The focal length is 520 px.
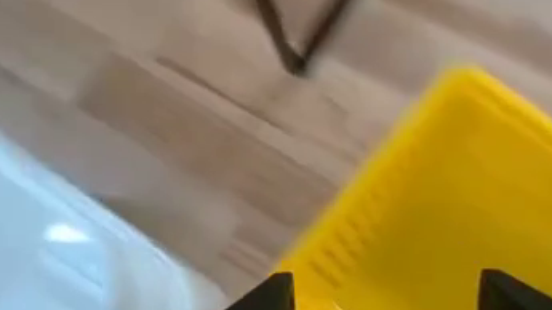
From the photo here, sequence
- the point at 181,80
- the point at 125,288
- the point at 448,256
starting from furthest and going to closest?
the point at 181,80
the point at 125,288
the point at 448,256

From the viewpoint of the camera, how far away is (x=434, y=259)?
232 mm

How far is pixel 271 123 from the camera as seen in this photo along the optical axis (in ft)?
0.918

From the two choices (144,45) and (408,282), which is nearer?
(408,282)

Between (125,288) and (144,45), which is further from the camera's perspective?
(144,45)

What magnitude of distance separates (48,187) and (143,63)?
84mm

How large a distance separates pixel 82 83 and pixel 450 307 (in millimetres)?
233

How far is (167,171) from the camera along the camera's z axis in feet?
0.930

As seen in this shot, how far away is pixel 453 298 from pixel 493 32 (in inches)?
5.60

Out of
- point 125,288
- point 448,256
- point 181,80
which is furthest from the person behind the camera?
point 181,80

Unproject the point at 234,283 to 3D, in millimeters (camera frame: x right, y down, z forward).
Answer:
(-20, 63, 255)

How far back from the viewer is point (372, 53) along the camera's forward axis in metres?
0.281

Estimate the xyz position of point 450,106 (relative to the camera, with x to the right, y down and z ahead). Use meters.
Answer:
(0.066, -0.018, 0.192)

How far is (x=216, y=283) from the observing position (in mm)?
257

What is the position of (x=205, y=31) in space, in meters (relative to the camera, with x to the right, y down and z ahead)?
(-0.038, -0.069, 0.308)

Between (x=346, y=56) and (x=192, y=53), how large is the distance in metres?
0.086

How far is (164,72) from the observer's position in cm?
30.4

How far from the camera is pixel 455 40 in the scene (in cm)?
27.4

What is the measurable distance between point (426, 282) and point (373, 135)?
0.079 m

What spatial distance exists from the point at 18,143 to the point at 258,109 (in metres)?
0.135

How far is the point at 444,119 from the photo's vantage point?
195mm

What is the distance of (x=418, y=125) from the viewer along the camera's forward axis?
18.7cm
